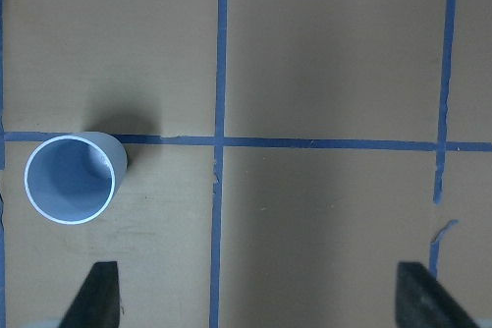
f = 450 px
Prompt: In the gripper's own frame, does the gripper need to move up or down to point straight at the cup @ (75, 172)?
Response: down

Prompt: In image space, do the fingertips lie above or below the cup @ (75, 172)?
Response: below

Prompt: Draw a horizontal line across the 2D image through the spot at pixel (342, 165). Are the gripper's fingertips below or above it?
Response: below

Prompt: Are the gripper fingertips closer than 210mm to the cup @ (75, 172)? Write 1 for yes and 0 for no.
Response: 0

